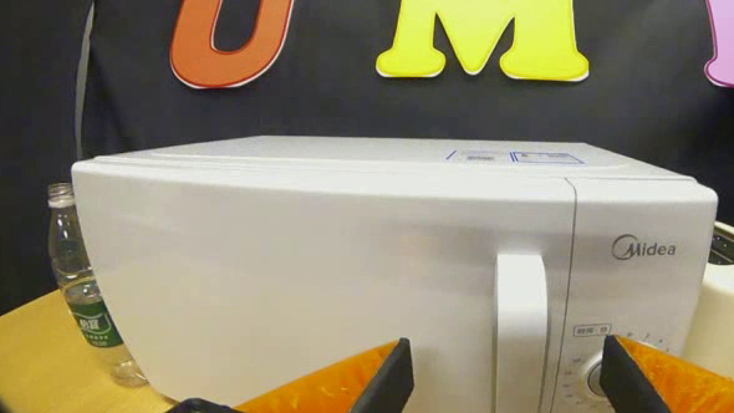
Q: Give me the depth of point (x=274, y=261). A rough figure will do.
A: About 185 mm
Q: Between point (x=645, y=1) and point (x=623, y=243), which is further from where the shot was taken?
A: Point (x=645, y=1)
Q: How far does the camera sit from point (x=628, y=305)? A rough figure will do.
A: About 142 mm
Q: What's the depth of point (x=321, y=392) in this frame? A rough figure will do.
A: About 121 mm
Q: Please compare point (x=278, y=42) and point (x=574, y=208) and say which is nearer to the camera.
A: Point (x=574, y=208)
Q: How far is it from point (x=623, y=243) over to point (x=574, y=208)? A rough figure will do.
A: About 29 mm
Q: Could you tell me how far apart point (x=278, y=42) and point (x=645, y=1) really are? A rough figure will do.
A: About 647 mm
